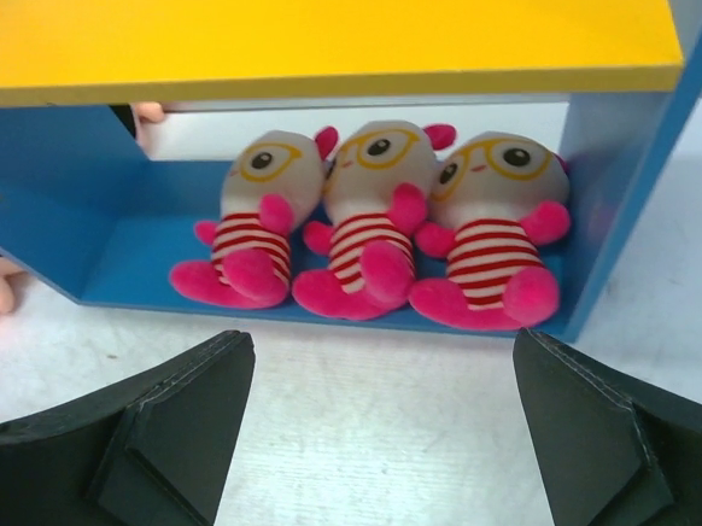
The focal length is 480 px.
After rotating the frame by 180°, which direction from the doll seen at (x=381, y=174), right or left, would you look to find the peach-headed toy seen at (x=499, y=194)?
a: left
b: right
a: left
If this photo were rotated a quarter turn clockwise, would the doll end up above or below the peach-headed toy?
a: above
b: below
a: above
